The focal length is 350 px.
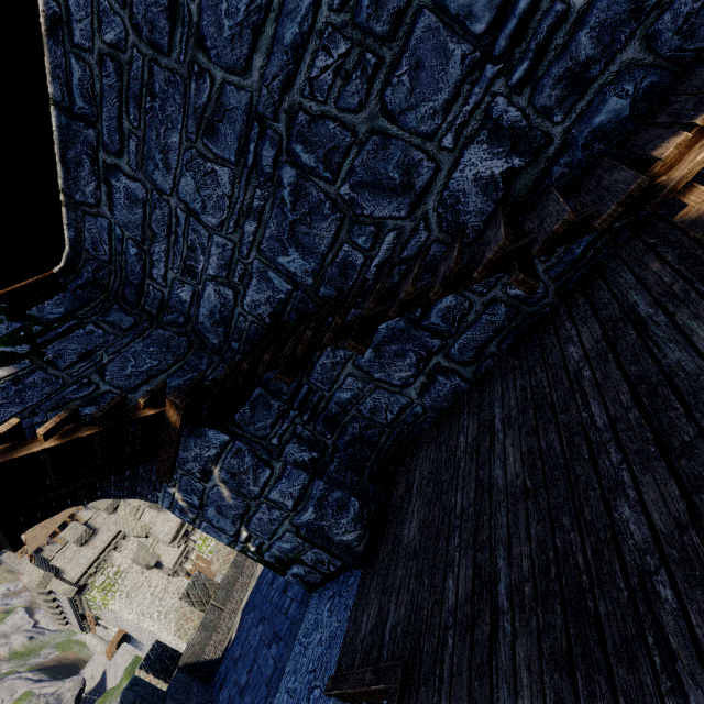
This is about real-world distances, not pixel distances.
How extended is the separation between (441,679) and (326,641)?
2.60 m

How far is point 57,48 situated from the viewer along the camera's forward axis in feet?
12.0

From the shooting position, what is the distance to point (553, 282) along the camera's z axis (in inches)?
137

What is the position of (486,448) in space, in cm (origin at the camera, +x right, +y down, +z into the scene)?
(127, 91, 332)

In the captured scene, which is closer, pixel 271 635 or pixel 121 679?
pixel 271 635

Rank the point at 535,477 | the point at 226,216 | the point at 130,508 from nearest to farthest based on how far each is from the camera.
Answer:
1. the point at 535,477
2. the point at 226,216
3. the point at 130,508

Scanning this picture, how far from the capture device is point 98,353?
4.77 metres

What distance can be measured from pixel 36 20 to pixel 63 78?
1.52ft

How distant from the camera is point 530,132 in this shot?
2.89 metres

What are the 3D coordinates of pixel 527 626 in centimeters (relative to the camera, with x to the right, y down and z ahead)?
(97, 151, 194)

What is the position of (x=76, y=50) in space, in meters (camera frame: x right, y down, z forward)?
(-2.83, -3.10, 3.61)

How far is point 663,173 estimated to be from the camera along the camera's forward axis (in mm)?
2162

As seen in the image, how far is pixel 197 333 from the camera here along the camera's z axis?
5383 millimetres

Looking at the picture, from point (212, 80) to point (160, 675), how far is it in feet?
45.2

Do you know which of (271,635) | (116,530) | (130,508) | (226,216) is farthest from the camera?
(116,530)

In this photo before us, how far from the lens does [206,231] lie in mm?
4371

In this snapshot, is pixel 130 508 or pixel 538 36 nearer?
pixel 538 36

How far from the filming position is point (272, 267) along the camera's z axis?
14.4 feet

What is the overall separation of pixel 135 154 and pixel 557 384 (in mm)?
5033

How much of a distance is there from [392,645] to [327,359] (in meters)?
3.17

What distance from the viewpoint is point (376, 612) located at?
3.54 metres

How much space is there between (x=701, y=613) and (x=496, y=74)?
11.4 ft
